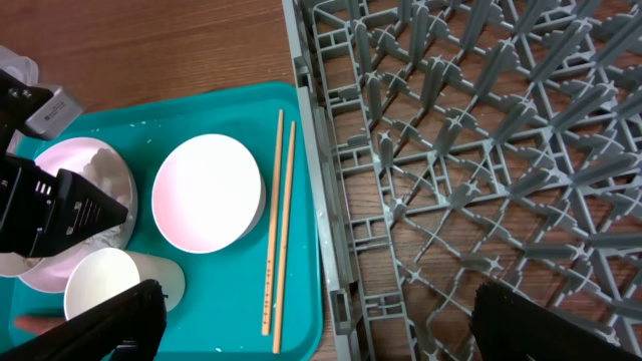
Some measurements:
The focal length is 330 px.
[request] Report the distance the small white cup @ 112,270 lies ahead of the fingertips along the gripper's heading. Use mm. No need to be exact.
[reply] 156
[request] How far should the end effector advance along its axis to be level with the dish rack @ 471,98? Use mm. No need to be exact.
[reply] 265
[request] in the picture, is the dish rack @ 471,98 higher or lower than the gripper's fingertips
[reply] higher
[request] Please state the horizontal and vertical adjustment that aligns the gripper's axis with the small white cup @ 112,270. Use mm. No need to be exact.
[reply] left by 184; down by 123
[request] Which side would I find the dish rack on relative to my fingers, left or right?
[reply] right
